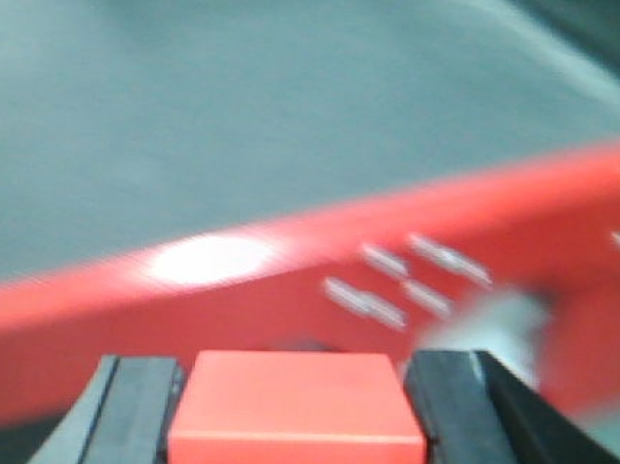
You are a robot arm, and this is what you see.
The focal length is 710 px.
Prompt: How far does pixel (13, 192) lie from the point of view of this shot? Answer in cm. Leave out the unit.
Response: 56.0

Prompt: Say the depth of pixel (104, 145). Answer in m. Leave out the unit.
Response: 0.611

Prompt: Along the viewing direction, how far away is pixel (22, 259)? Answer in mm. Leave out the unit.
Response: 505

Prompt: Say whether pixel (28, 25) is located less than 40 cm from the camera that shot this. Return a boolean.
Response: false

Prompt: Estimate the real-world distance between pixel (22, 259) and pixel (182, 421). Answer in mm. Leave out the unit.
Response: 452

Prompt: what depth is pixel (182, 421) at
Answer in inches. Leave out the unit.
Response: 3.7

